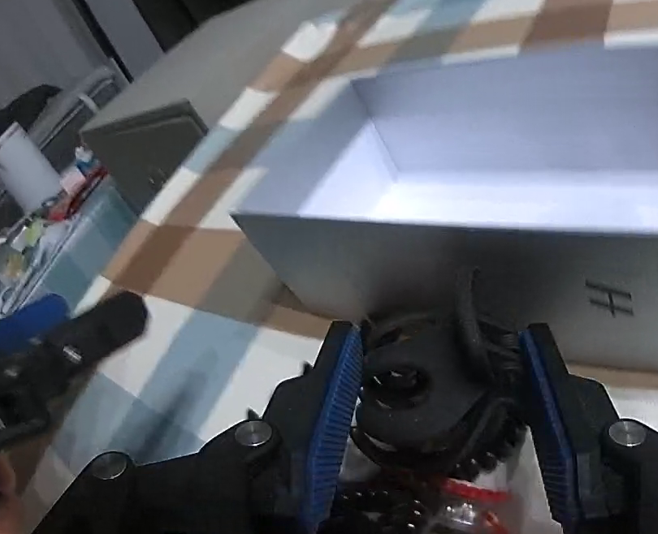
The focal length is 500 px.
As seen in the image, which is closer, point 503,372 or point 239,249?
point 503,372

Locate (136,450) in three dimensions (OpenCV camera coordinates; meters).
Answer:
(-0.102, 0.094, 0.233)

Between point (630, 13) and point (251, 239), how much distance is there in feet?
1.001

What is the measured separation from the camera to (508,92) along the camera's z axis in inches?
7.53

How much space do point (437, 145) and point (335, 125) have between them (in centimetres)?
5.1

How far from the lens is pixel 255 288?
10.69 inches

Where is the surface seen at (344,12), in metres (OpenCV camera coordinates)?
(0.008, -0.309, 0.560)

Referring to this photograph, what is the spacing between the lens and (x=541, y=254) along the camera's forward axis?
116mm

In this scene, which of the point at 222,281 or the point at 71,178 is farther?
the point at 71,178

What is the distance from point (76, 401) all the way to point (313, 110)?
0.288 m

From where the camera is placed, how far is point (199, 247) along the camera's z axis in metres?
0.337

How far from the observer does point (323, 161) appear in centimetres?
22.9

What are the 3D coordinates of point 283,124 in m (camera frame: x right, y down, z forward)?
(-0.041, -0.119, 0.413)

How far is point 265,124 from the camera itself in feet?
1.426

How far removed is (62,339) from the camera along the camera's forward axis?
5.97 inches

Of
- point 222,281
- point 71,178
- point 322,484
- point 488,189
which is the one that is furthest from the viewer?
point 71,178

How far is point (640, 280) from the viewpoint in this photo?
0.103 metres

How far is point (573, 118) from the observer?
0.595ft

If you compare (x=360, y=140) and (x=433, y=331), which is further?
(x=360, y=140)

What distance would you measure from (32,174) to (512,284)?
4.222ft

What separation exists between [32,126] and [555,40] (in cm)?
221.1

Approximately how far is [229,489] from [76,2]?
346.5 cm

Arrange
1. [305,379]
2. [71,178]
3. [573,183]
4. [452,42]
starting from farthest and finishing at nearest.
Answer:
1. [71,178]
2. [452,42]
3. [573,183]
4. [305,379]
